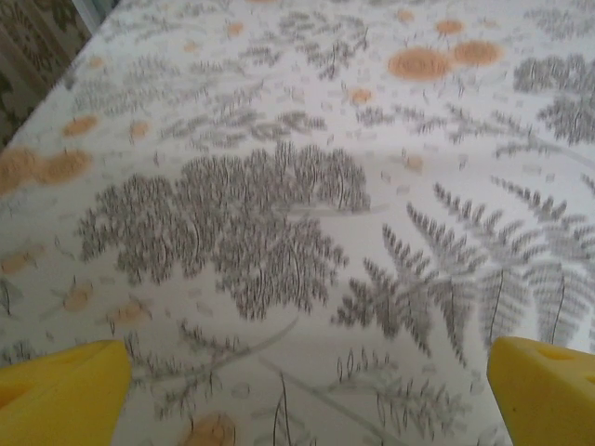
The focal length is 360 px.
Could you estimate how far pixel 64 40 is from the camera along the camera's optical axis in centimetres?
36.9

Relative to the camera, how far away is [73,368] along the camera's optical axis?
2.93 inches

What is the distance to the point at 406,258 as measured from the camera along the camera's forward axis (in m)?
0.163

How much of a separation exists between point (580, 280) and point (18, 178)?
1.000 ft

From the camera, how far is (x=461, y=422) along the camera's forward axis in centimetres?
12.5

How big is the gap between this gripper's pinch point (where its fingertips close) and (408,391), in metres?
0.060

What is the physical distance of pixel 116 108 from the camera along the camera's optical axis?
254mm

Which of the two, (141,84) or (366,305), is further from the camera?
(141,84)

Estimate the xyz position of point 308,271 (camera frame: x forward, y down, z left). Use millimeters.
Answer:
(165, 22, -3)

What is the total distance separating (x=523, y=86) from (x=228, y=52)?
0.210 m

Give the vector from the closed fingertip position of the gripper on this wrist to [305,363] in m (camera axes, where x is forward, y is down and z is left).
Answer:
(0.048, 0.021, 0.000)

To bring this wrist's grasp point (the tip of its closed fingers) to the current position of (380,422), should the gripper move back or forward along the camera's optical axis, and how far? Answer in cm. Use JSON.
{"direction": "forward", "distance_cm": 3.4}

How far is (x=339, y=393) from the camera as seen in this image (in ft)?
0.440

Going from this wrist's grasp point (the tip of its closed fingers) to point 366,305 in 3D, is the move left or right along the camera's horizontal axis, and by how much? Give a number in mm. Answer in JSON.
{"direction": "right", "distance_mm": 26}

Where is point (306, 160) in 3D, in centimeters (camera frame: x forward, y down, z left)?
(20.5, -3.6, -0.3)

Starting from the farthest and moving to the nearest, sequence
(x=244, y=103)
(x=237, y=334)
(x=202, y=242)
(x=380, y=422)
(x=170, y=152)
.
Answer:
(x=244, y=103) → (x=170, y=152) → (x=202, y=242) → (x=237, y=334) → (x=380, y=422)

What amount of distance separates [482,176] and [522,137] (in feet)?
0.127

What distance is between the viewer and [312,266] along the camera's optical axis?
166mm

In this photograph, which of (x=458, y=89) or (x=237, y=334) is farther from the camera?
(x=458, y=89)

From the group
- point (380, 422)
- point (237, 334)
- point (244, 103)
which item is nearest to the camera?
point (380, 422)

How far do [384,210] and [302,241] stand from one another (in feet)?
0.143

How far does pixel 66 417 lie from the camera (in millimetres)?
71

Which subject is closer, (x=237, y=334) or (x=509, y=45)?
(x=237, y=334)

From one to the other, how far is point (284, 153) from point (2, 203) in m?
0.169

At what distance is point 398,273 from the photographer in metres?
0.160

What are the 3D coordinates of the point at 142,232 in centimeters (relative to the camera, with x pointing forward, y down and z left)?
(18.7, 0.5, 8.2)

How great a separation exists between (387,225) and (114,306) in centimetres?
13.2
